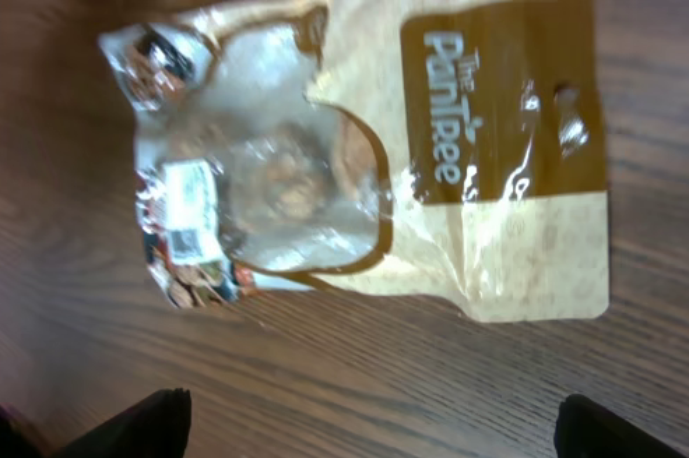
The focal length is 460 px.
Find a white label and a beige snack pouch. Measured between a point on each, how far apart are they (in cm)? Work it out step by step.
White label: at (190, 196), depth: about 21.9 cm
Beige snack pouch: at (371, 134), depth: about 17.6 cm
Gap in the image plane: about 9.0 cm
Depth gap = 21.9 - 17.6 = 4.3 cm
Total distance = sqrt(gap in the image plane^2 + depth gap^2) = sqrt(9.0^2 + 4.3^2) = 10.0 cm
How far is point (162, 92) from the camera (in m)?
0.236
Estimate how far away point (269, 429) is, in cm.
24.9
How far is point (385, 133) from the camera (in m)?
0.172
